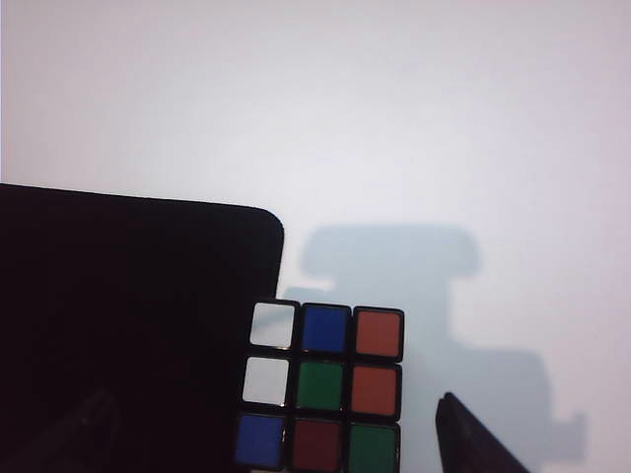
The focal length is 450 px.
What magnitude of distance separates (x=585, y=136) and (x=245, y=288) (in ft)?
0.634

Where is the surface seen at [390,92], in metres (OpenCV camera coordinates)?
(0.039, -0.080, 0.250)

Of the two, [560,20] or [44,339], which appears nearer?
[44,339]

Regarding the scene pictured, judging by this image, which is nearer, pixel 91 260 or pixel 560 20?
pixel 91 260

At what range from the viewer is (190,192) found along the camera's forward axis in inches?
9.49

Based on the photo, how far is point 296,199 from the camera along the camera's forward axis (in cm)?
23.7

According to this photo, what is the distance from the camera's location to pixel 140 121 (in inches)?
10.00

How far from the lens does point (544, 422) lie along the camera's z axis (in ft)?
0.665

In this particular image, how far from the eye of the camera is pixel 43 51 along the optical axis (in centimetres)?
27.0

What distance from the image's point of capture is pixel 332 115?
9.78 inches

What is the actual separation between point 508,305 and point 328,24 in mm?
186

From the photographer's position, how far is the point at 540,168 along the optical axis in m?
0.234

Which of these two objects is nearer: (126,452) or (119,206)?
(126,452)

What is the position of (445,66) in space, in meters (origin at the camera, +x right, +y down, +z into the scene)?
(0.070, -0.095, 0.252)

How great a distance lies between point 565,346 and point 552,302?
21 millimetres

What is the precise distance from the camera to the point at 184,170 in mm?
245

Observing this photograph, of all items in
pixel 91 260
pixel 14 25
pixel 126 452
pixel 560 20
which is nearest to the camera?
pixel 126 452

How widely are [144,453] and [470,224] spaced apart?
0.623 feet

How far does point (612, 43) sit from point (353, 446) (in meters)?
0.254

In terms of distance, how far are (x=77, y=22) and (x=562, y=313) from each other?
318 millimetres

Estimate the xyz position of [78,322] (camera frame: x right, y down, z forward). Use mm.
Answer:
(-120, 43, 222)

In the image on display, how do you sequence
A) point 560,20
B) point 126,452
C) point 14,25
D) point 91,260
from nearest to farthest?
point 126,452
point 91,260
point 560,20
point 14,25

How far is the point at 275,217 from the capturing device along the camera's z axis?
0.232 metres
